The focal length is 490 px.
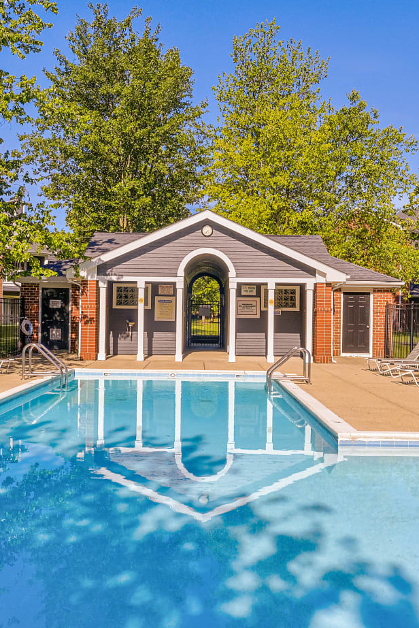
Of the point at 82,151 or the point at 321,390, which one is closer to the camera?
the point at 321,390

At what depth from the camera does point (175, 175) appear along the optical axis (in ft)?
115

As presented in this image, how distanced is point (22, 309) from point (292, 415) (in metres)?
13.8

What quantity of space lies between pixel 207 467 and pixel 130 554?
2.46 metres

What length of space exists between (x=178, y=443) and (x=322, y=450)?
235cm

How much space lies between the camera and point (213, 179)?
32960 millimetres

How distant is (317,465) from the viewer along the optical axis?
6.83 metres

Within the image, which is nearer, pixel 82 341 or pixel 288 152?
pixel 82 341

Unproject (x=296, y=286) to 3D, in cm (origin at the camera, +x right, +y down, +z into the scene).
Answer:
(362, -116, 2023)

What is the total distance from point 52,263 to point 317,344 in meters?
11.3

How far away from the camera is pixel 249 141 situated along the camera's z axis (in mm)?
31148

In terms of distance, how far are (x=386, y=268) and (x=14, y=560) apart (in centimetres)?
3136

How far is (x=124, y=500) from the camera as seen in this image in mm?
5587

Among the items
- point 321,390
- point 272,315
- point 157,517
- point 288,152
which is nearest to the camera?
point 157,517

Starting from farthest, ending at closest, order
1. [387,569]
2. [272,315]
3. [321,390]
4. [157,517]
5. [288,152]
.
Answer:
[288,152], [272,315], [321,390], [157,517], [387,569]

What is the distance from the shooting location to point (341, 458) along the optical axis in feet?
22.9

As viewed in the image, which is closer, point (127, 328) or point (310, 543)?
point (310, 543)

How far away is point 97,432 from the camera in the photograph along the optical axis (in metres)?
8.65

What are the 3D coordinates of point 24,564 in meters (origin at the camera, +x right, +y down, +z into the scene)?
(-1.62, 2.19, 4.22)

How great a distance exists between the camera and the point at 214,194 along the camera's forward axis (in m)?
32.0

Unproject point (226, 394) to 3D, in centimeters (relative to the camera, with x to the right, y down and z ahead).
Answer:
(45, 208, 1243)

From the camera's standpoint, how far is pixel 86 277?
18.0 meters

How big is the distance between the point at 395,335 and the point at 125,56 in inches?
1065
